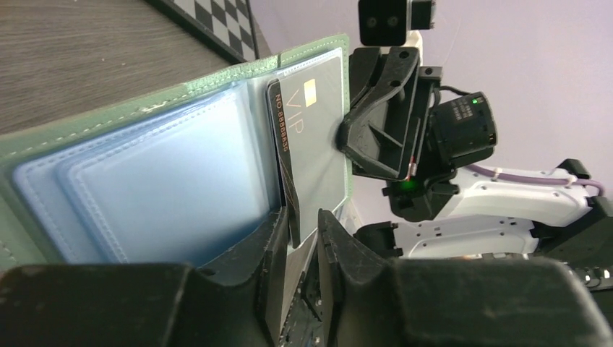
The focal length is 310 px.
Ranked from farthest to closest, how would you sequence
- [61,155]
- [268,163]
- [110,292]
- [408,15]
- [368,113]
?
[408,15] → [368,113] → [268,163] → [61,155] → [110,292]

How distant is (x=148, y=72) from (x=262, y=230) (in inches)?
12.37

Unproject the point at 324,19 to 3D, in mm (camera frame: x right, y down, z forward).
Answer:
(37, -327, 658)

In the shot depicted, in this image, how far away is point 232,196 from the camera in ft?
0.377

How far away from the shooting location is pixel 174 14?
39.6 cm

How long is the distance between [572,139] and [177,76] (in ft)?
2.588

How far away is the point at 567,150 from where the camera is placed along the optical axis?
67.9cm

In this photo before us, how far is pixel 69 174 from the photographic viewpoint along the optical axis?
0.239 ft

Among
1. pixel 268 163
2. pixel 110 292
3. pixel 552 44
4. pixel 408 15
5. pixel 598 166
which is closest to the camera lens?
pixel 110 292

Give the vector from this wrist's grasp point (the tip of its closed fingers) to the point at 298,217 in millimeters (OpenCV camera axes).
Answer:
(0, 3, 2)

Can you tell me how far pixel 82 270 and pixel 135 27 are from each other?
39.6cm

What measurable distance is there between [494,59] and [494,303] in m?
0.743

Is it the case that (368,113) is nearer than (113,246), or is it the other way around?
(113,246)

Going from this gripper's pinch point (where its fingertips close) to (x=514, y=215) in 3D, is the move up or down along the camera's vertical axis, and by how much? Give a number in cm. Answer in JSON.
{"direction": "down", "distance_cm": 3.3}

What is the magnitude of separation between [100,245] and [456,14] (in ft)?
2.343

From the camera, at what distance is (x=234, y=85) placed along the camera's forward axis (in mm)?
107

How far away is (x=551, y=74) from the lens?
62.2 cm

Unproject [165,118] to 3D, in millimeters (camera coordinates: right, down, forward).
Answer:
(-41, -16, 91)

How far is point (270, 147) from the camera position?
0.128 m

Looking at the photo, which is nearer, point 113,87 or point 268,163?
point 268,163

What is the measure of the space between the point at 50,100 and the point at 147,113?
0.739ft

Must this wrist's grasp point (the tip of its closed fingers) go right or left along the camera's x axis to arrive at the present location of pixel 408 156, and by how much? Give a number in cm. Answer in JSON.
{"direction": "right", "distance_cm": 7.8}

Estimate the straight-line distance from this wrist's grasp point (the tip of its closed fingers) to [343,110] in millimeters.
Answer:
63

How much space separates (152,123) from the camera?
0.088 meters

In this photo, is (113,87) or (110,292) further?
(113,87)

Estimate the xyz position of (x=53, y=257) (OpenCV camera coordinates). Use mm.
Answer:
(-61, 20, 75)

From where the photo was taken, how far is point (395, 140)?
0.221m
